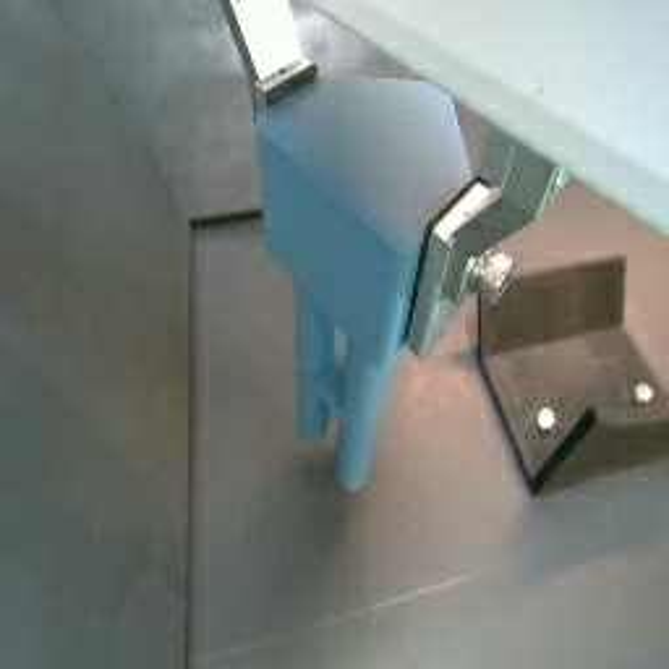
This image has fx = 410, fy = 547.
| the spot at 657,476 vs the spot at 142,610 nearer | The spot at 142,610. |
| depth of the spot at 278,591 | 22.4cm. |
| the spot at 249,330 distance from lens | 30.8cm. |
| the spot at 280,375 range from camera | 29.0cm. |
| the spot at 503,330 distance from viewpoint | 29.3cm. |
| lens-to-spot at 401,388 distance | 28.8cm. |
